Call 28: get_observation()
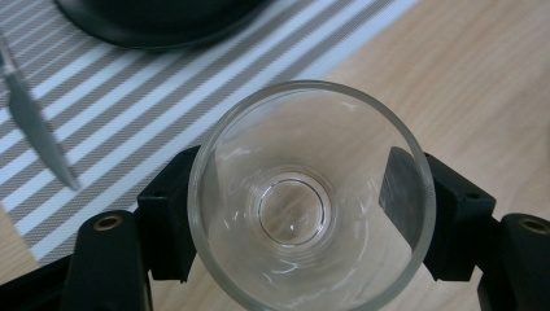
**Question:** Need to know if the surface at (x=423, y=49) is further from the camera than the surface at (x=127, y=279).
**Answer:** Yes

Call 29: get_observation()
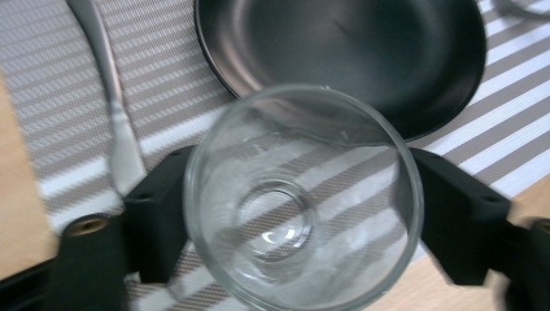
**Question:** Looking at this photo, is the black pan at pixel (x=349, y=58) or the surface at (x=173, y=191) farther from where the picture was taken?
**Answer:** The black pan at pixel (x=349, y=58)

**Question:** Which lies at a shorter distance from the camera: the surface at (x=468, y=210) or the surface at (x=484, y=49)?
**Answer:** The surface at (x=468, y=210)

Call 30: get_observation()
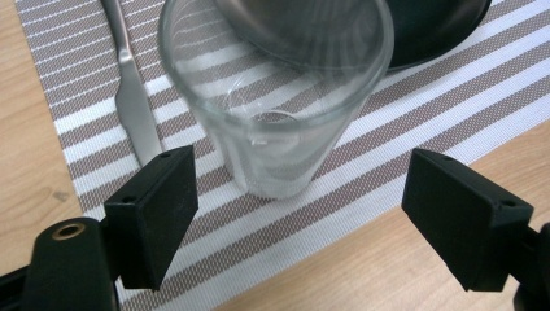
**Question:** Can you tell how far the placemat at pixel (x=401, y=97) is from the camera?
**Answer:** 192 millimeters

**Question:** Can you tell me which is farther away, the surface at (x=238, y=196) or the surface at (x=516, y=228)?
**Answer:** The surface at (x=238, y=196)

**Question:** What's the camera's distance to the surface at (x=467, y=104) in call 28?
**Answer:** 224 millimeters

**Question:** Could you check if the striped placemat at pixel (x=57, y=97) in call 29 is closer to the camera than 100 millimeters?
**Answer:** No

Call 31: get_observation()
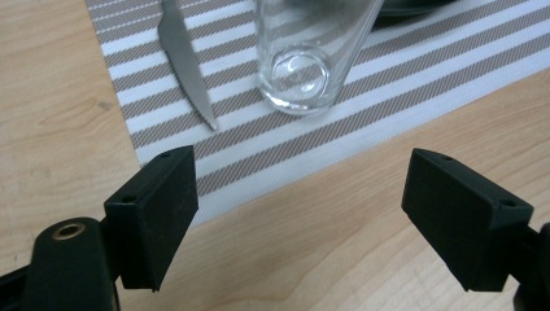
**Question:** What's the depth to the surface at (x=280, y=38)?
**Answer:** 132 millimeters

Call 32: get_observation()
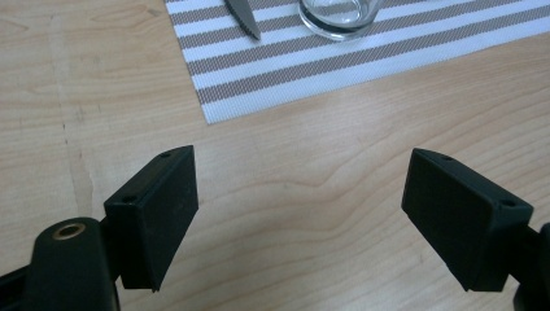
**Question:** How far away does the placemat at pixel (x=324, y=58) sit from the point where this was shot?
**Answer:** 197 millimeters

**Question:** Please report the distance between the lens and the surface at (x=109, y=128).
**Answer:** 161 millimeters

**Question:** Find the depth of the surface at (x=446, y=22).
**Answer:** 225 millimeters

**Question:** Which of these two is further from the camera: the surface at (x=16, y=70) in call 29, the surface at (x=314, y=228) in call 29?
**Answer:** The surface at (x=16, y=70) in call 29

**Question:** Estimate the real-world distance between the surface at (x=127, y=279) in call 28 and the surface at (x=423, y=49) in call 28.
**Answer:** 264 millimeters

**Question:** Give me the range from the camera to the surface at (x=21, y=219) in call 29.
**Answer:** 165 millimeters

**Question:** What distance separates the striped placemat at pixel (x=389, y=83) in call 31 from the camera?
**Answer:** 201 millimeters

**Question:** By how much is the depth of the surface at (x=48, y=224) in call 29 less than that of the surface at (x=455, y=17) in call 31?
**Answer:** 59 millimeters

